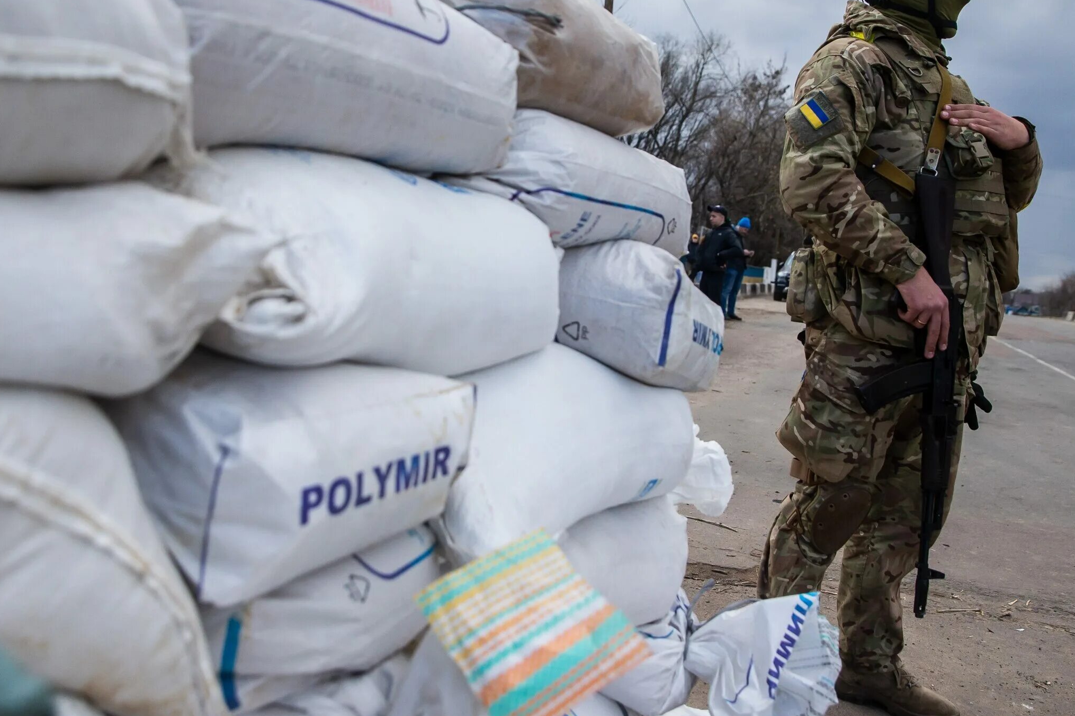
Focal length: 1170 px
In this photo, of the camouflage trousers and the white woven sack at pixel (x=308, y=32), the one closer to the camera is the white woven sack.
Physically, the assault rifle is about 3.1 ft in length.
The true width of the camouflage trousers is 1.2 ft.
The Euclidean distance from the camouflage trousers at pixel (x=852, y=495) to the white woven sack at pixel (x=308, y=32) measures 5.0 ft.
